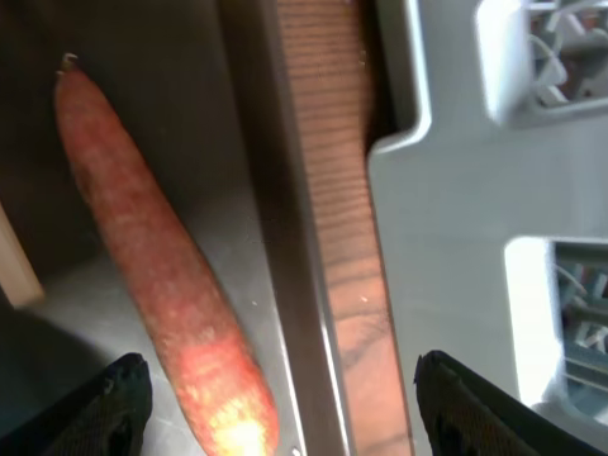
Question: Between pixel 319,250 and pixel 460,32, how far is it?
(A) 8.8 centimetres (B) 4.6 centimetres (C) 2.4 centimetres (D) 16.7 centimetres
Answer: (A) 8.8 centimetres

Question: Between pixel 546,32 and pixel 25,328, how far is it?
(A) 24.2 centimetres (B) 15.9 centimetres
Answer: (A) 24.2 centimetres

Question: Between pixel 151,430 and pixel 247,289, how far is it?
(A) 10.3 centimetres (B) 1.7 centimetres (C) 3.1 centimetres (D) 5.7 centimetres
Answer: (D) 5.7 centimetres

